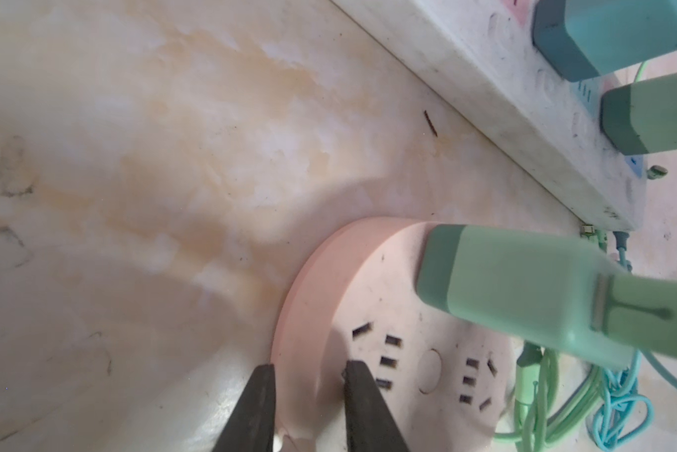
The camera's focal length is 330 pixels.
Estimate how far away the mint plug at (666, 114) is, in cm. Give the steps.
Physical size: about 4.2 cm
Edges: (658, 76), (675, 149)
Size in the image = sqrt((675 - 658)^2 + (149 - 76)^2) = 75 px
Distance = focal length * physical size / size in the image = 330 * 4.2 / 75 = 18.5 cm
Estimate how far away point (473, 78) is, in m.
0.146
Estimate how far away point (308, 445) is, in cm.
9.5
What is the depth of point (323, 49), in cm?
13.0
